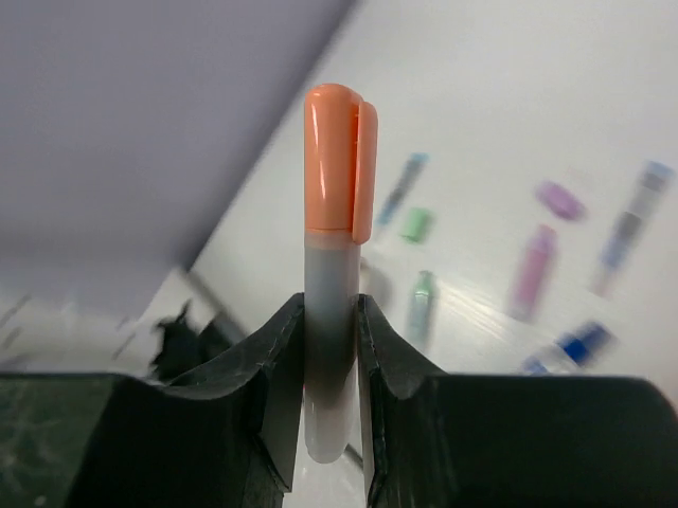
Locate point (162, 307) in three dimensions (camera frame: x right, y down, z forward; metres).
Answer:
(-0.354, 0.108, 0.790)

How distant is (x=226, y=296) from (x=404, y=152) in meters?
0.378

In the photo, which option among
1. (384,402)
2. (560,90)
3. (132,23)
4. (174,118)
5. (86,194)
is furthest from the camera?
(174,118)

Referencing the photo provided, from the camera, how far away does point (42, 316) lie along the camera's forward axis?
43.1 centimetres

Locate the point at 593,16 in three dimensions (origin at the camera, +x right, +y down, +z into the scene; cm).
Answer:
(30.1, -28.8, 50.4)

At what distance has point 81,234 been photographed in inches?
27.32

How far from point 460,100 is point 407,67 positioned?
5.33 inches

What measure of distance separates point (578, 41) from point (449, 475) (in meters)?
0.611

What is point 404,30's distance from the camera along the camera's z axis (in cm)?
70.1

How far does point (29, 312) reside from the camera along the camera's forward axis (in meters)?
0.423

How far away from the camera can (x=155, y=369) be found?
0.502 meters

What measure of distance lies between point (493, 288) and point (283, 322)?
381 millimetres

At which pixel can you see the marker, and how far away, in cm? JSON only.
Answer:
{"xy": [337, 169], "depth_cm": 11.2}

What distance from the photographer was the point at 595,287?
1.286ft

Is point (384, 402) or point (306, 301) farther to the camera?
point (306, 301)

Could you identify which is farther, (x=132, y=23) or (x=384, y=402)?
(x=132, y=23)

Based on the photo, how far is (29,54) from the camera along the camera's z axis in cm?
56.8

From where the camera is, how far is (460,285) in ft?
1.550
